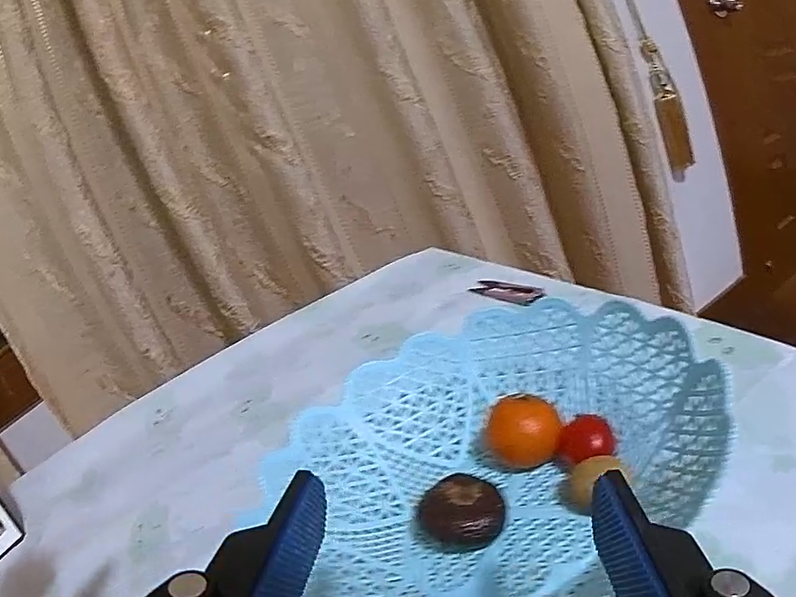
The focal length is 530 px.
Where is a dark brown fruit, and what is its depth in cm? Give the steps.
Position in the image: (461, 512)
Edge pixels: (448, 545), (475, 477)
Span in the image = √((475 − 448)² + (545 − 477)²) = 73 px
Real span ≈ 3.3 cm
Depth = focal length × real span / span in the image = 530 × 3.3 / 73 = 24.0 cm
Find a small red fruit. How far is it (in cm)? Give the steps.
Position in the image: (587, 438)
Edge pixels: (558, 443), (612, 431)
Span in the image = √((612 − 558)² + (443 − 431)²) = 55 px
Real span ≈ 2.6 cm
Depth = focal length × real span / span in the image = 530 × 2.6 / 55 = 25.1 cm
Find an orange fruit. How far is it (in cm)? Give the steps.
Position in the image: (524, 422)
Edge pixels: (486, 422), (558, 440)
Span in the image = √((558 − 486)² + (440 − 422)²) = 74 px
Real span ≈ 3.6 cm
Depth = focal length × real span / span in the image = 530 × 3.6 / 74 = 25.8 cm
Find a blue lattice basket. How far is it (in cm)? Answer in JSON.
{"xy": [384, 594], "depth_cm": 21.3}
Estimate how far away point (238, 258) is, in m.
0.81
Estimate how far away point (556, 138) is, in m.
0.91
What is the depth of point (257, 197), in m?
0.78
